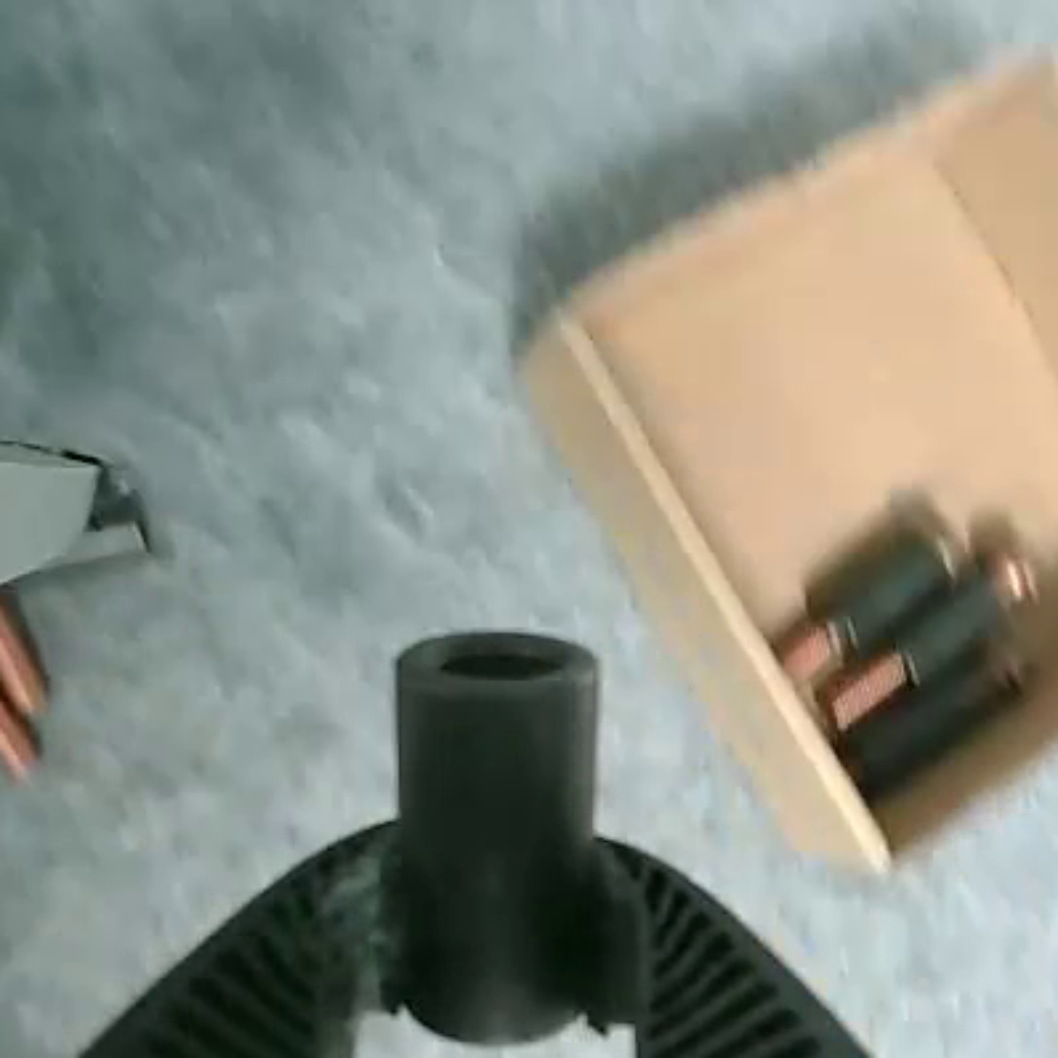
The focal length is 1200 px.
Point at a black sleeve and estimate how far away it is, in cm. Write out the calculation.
Position in the image: (495, 828)
Edge pixels: (509, 631), (509, 1043)
Size in the image = 1043 - 631 = 412 px
Real size ≈ 4.0 cm
Distance from the camera = focal length * real size / size in the image = 1200 * 4.0 / 412 = 11.7 cm
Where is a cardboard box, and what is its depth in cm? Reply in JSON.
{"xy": [822, 373], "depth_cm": 33.4}
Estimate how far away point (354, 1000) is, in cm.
10.7
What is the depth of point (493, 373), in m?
0.313
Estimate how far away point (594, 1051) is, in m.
0.311
